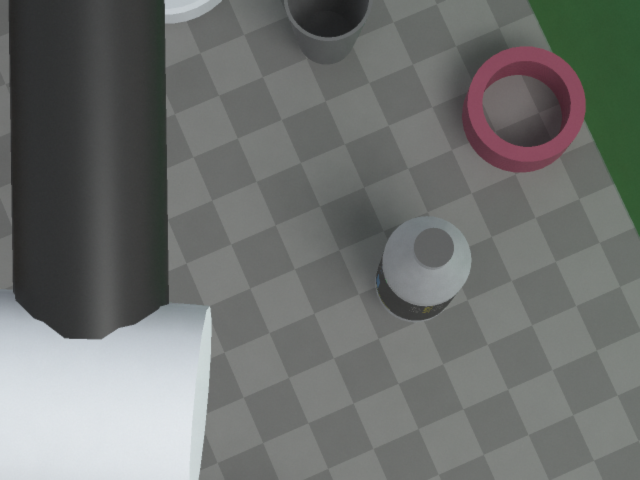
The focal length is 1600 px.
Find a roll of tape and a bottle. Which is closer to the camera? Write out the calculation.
Roll of tape: pixel (539, 70), depth ≈ 139.5 cm
Bottle: pixel (422, 268), depth ≈ 121.0 cm
Compare the depths: 121.0 < 139.5
Answer: bottle
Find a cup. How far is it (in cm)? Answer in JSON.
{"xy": [327, 25], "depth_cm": 142.3}
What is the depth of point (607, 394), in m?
1.379
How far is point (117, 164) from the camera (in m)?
0.793
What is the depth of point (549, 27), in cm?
211.2
